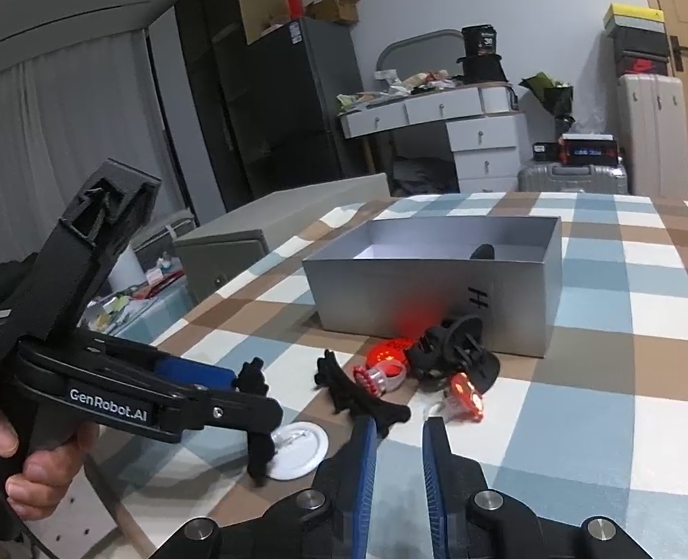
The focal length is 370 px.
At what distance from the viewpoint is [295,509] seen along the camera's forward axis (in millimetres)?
70

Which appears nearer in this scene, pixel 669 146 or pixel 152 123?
pixel 669 146

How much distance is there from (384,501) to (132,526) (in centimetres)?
15.8

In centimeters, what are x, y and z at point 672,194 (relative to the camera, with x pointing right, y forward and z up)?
(137.4, 110.4, 43.8)

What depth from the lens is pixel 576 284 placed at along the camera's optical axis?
0.876 feet

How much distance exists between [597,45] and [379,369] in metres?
2.188

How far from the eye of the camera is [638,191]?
1202 mm

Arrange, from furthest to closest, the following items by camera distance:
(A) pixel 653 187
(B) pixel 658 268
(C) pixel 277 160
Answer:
(C) pixel 277 160, (A) pixel 653 187, (B) pixel 658 268

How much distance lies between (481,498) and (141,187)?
0.167 meters

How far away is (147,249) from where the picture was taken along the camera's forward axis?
5.341 feet

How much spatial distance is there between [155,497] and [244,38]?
273.9cm

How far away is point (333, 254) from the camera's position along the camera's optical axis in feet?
1.042

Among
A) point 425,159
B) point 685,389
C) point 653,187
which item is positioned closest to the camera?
point 685,389

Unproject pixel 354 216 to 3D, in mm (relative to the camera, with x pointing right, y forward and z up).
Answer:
(17, 665, 114)

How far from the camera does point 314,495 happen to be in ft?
0.243

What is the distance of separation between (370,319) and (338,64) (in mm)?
2276

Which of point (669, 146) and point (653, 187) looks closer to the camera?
point (669, 146)

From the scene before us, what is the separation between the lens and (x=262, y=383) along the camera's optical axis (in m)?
0.236

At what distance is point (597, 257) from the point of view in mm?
300

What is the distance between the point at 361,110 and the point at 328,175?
45.3 cm

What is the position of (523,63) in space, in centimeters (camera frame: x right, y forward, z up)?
(93.4, 165.4, 126.7)

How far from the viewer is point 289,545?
0.192 feet

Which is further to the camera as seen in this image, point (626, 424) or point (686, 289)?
point (686, 289)
